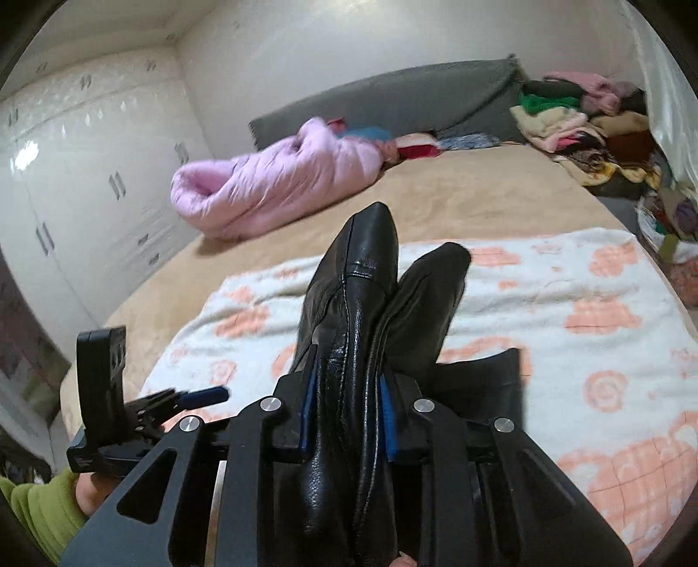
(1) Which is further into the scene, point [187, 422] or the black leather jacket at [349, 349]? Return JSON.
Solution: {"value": "black leather jacket at [349, 349]"}
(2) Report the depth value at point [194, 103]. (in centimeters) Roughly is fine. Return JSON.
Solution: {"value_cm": 200}
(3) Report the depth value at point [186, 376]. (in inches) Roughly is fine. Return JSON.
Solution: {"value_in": 17}
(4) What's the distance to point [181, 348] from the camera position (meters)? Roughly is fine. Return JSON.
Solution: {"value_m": 0.52}
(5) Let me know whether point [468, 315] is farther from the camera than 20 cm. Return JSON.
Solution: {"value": true}
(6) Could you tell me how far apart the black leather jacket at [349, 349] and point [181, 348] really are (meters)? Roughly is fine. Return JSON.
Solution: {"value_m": 0.58}
